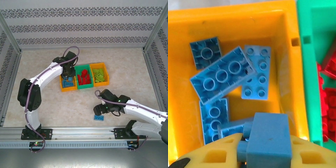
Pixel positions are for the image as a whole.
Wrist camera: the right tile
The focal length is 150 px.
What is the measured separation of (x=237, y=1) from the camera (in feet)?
0.65

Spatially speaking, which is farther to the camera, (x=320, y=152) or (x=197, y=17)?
(x=197, y=17)

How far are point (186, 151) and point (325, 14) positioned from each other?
0.591 feet

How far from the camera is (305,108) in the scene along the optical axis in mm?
130

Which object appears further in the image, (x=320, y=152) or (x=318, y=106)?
(x=318, y=106)

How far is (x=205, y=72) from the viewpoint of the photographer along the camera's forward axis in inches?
6.54

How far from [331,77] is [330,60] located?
0.03 meters

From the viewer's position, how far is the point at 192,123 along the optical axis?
0.531 ft

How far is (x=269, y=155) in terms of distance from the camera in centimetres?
6.2

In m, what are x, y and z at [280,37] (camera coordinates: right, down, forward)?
(0.028, -0.046, 0.151)

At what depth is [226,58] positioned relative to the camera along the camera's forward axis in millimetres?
164

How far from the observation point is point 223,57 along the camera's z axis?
6.30 inches

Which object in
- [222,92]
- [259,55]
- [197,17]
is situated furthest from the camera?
[259,55]

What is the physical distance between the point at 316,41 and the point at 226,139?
17.5 cm

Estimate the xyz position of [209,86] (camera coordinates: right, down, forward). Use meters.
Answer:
(-0.045, 0.003, 0.168)

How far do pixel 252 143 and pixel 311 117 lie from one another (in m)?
0.08

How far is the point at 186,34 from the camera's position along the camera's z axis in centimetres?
15.1
